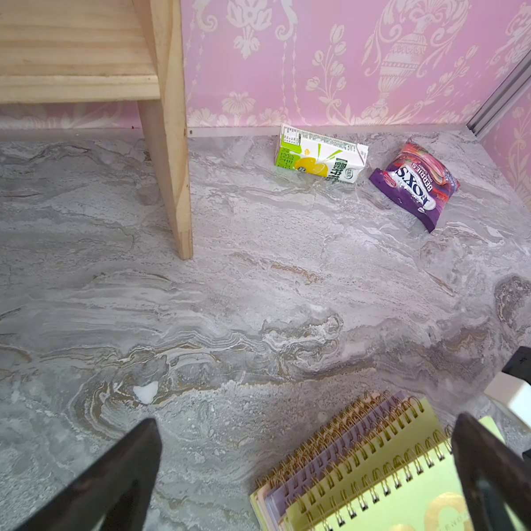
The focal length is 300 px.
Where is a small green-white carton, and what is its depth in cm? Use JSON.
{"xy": [321, 155], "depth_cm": 44.3}
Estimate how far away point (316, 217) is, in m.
0.44
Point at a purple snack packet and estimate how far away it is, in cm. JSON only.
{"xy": [416, 181], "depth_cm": 49.0}
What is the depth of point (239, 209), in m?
0.41
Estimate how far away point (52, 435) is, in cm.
25.0
